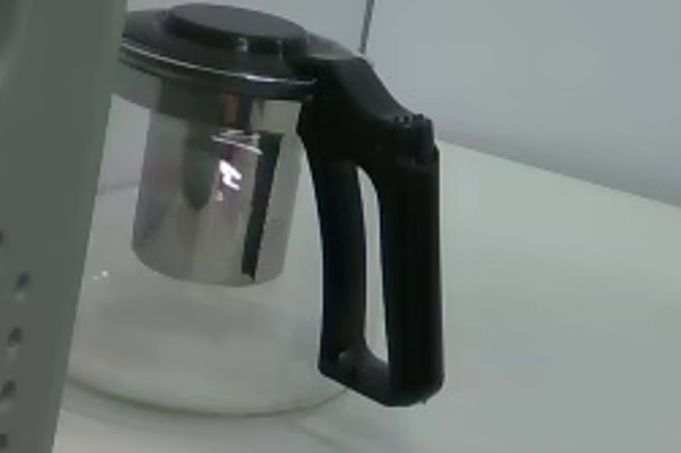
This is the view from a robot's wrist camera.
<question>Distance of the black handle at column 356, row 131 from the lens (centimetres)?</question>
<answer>About 50.8 centimetres.</answer>
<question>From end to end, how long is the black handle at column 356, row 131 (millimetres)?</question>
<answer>Somewhere around 110 millimetres.</answer>
